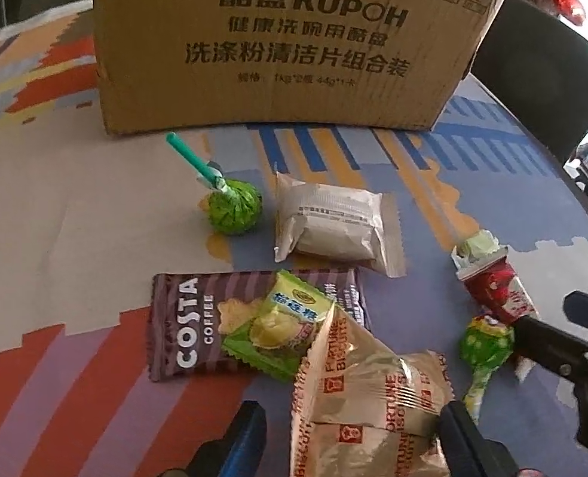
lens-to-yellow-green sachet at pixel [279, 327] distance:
12.5 centimetres
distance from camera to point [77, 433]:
11.1 centimetres
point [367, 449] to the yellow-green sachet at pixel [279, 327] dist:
5.2 centimetres
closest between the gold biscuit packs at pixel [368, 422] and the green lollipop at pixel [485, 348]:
The gold biscuit packs
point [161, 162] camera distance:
20.8 centimetres
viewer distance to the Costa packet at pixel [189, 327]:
13.9 centimetres
